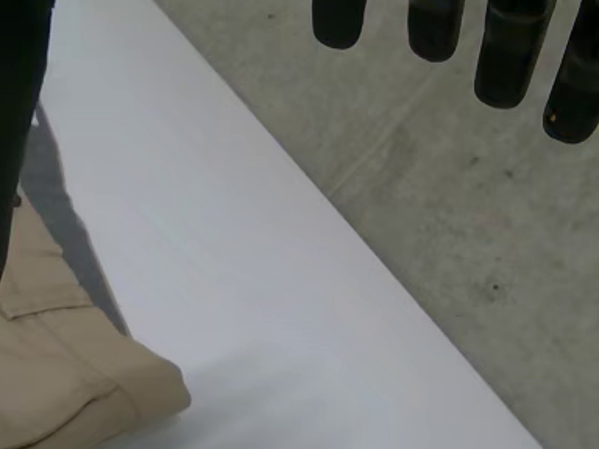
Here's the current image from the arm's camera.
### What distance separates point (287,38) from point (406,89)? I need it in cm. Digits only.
16.9

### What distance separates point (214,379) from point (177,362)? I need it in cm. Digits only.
2.7

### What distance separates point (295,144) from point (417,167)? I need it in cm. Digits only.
16.0

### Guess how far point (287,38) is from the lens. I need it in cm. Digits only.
76.0

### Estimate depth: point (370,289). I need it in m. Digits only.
0.628

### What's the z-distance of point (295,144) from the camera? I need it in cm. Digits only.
76.1

